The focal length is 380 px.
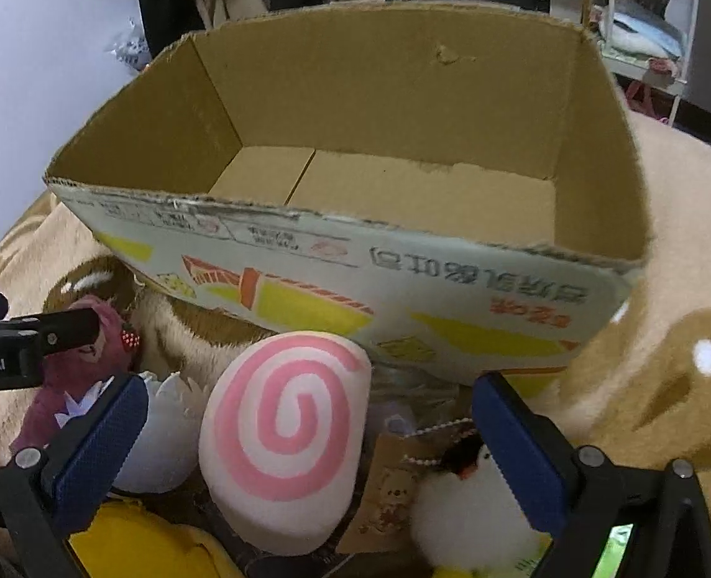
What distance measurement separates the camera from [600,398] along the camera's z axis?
6.07 inches

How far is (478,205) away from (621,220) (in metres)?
0.127

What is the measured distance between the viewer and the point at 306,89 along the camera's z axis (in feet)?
0.717

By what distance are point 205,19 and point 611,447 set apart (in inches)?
47.36

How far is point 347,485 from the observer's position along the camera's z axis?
10.5 centimetres

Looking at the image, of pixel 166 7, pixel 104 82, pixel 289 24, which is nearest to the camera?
pixel 289 24

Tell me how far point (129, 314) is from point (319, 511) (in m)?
0.199

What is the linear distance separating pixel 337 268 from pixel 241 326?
0.118 meters

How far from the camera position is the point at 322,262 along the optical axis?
0.111 metres

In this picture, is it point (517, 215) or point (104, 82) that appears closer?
point (517, 215)

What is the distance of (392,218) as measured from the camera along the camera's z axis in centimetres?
22.6

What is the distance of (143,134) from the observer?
193mm

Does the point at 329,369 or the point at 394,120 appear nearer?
the point at 329,369

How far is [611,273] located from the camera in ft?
0.239

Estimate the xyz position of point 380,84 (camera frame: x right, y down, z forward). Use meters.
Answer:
(0.017, -0.118, 0.201)

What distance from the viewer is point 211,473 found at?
100 millimetres

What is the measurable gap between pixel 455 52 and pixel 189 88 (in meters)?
0.171

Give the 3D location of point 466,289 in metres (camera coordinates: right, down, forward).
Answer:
(0.029, 0.000, 0.097)

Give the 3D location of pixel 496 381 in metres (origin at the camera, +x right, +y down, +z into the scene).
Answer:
(0.039, 0.026, 0.100)

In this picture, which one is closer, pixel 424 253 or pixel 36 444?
pixel 424 253

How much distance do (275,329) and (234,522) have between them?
0.360ft

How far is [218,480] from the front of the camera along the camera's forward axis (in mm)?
98

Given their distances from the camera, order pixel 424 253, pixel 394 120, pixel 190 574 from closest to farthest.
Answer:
pixel 424 253 < pixel 190 574 < pixel 394 120
